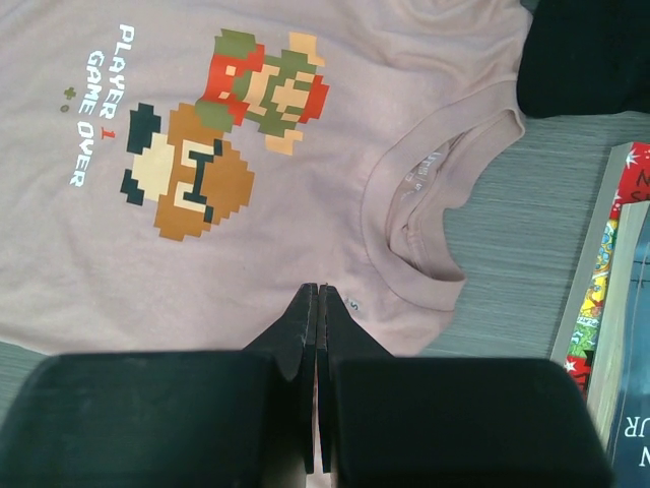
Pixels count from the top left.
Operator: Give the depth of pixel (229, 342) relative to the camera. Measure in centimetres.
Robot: 32.4 centimetres
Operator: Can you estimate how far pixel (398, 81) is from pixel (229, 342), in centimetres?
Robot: 24.0 centimetres
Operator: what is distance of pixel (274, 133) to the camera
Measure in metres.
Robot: 0.304 metres
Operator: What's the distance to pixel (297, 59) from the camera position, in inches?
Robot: 11.7 inches
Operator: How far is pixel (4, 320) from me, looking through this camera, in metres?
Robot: 0.360 metres
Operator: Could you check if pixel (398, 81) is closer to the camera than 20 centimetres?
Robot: no
